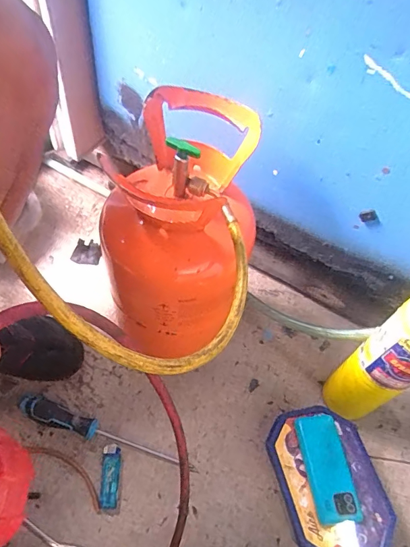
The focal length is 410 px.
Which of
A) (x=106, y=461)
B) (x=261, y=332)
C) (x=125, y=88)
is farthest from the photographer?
(x=261, y=332)

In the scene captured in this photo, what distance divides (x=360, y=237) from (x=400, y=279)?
0.081 m

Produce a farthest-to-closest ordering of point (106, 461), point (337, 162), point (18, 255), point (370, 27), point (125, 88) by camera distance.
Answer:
point (125, 88) > point (106, 461) > point (337, 162) > point (370, 27) > point (18, 255)

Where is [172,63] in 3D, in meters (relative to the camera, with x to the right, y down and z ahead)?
(-0.042, -0.266, 0.544)

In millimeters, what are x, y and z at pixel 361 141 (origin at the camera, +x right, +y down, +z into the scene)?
(165, -139, 463)

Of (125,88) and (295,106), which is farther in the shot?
(125,88)

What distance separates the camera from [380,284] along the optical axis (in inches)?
23.35

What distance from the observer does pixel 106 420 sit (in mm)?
594

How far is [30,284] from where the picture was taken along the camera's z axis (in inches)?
9.11

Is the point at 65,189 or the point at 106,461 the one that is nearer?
the point at 106,461

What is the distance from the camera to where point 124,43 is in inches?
22.03

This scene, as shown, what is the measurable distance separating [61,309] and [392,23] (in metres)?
0.367

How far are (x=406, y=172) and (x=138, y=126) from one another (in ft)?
1.240

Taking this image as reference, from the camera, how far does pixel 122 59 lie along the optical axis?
57.6 cm

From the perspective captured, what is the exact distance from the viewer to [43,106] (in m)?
0.405

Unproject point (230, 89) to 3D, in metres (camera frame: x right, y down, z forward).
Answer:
(0.030, -0.223, 0.522)

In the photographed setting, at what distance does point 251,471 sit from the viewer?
1.877 feet

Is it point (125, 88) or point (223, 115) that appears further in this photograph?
point (125, 88)

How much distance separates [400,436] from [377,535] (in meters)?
0.176

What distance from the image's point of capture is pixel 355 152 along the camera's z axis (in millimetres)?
475

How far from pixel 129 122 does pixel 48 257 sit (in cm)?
29.2

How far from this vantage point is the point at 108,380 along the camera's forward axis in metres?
0.634

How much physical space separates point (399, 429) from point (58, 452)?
50.4 cm
